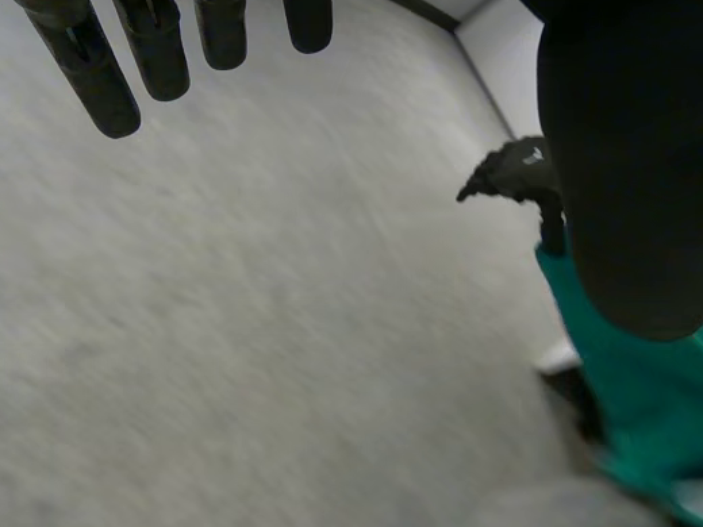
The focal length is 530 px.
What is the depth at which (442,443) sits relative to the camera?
1.188m

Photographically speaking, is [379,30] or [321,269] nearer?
[321,269]

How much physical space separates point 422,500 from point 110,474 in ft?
2.079

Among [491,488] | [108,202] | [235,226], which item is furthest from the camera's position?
[491,488]

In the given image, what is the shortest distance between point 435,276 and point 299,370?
652mm

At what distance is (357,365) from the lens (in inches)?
43.28

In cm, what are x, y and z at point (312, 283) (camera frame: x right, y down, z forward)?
(-8.2, 4.1, 111.2)

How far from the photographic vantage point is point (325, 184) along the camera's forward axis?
131.4 centimetres

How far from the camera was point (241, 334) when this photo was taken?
0.913 m

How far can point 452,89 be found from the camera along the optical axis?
242.9cm

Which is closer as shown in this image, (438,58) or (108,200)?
(108,200)

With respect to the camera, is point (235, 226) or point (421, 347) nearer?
point (235, 226)

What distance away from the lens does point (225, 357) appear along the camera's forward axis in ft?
2.850

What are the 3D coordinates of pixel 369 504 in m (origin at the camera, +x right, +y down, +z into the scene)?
(0.032, 0.432, 0.955)

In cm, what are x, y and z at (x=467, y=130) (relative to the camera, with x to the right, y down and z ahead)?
(49.6, -57.5, 230.4)

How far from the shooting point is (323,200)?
1279 mm

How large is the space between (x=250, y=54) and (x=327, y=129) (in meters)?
0.278

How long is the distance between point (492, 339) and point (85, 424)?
46.89 inches

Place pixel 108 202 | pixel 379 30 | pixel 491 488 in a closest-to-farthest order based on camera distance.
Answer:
pixel 108 202 < pixel 491 488 < pixel 379 30

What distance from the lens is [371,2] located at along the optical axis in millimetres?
2193

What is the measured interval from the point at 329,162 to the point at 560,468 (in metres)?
1.081

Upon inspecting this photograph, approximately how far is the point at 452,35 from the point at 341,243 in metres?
2.035

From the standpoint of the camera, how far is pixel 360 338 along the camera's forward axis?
3.753 ft
